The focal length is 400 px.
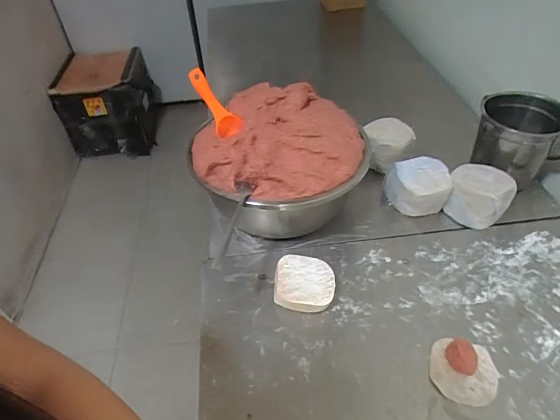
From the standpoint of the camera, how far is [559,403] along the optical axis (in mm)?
476

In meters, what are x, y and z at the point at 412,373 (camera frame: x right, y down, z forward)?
(0.164, 0.203, 0.501)

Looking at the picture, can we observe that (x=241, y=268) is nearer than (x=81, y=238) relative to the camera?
Yes

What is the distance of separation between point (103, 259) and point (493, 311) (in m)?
1.691

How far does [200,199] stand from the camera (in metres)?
1.730

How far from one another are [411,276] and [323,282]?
0.143 m

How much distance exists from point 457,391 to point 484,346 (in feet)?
0.246

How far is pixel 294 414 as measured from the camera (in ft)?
1.546

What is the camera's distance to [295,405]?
1.564 feet

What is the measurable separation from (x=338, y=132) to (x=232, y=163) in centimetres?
16.4

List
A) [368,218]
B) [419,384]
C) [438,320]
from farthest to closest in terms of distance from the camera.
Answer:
1. [368,218]
2. [438,320]
3. [419,384]

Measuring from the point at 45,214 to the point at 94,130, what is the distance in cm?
53.5

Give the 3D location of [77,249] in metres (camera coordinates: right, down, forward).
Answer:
(-0.960, 0.187, 1.853)

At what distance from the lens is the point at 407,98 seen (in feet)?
4.025

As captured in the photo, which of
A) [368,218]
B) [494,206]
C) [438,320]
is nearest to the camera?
[438,320]

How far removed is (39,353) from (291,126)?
1.376 feet

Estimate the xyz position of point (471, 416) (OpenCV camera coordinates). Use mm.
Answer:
(220, 238, 467)

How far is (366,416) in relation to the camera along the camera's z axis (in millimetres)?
469

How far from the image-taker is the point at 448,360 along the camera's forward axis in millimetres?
509

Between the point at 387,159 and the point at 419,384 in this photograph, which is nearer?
the point at 419,384

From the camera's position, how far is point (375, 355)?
51.7 centimetres

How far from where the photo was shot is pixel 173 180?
5.989 feet

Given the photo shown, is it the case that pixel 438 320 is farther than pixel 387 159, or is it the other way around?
pixel 387 159
